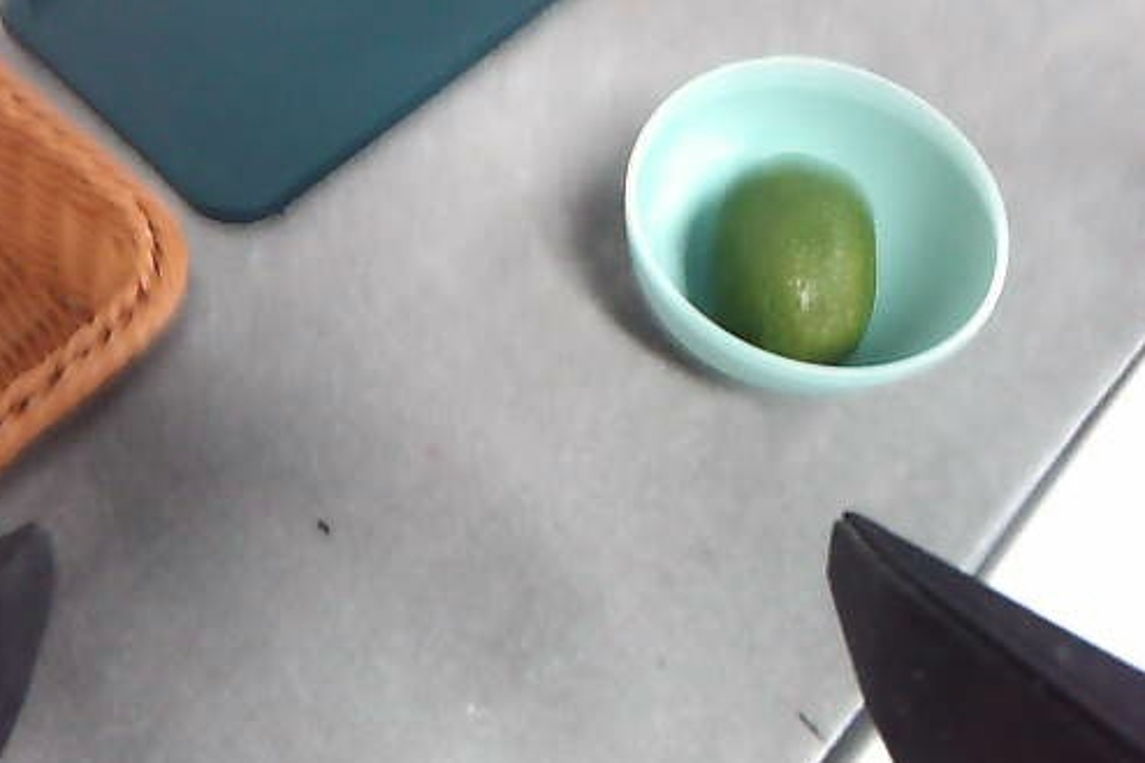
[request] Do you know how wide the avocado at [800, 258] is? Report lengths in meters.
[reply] roughly 0.051 meters
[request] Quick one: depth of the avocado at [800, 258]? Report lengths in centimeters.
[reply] Maybe 34.4 centimeters.
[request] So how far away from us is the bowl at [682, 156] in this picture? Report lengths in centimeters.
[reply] 40.5 centimeters from the camera.
